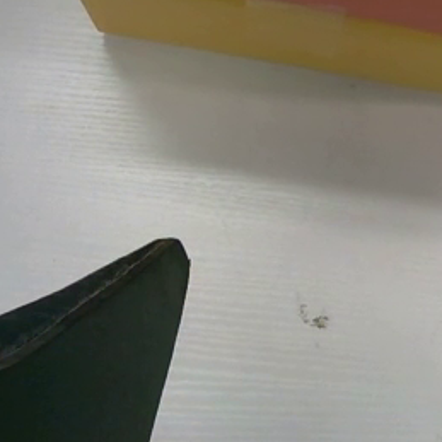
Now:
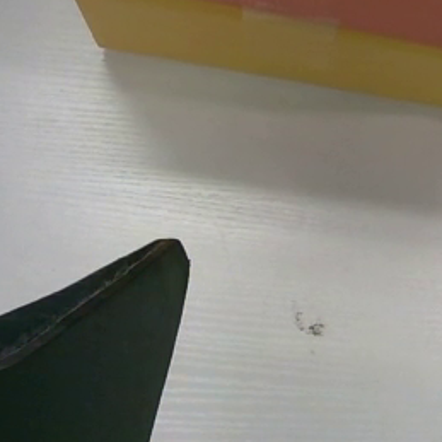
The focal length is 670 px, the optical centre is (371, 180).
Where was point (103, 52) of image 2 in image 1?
[103, 36]
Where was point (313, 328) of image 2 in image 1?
[317, 321]
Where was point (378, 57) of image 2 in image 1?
[386, 45]
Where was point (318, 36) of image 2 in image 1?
[324, 24]
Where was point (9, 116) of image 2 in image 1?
[7, 103]
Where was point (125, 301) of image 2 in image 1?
on the gripper
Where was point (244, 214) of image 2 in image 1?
[248, 204]
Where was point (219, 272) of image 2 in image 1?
[222, 263]
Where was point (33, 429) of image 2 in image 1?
on the gripper
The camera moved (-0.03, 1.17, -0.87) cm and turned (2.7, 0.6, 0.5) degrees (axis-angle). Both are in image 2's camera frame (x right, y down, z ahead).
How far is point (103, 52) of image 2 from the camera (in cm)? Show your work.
Same point in image 1: (103, 36)
Lens distortion: small
Corrected for the turn = (103, 36) rotated by (-2.7, -0.6, -0.5) degrees = (96, 71)
Shift in y = 71 - 52 = 19 px
Pixels from centre = 71 - 180 = -109 px
Depth = (focal length · move down - pixels from centre · move ahead) / shift = (670 · 1.17 - (-109) · (-0.87)) / 19 = (783.9 - 94.83) / 19 = 689.07 / 19 = 36.3 cm
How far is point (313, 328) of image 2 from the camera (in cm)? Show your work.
Same point in image 1: (317, 321)
Lens distortion: small
Corrected for the turn = (317, 321) rotated by (-2.7, -0.6, -0.5) degrees = (311, 355)
Shift in y = 355 - 328 = 27 px
Pixels from centre = 355 - 180 = 175 px
Depth = (focal length · move down - pixels from centre · move ahead) / shift = (670 · 1.17 - 175 · (-0.87)) / 27 = (783.9 - (-152.25)) / 27 = 936.15 / 27 = 34.7 cm
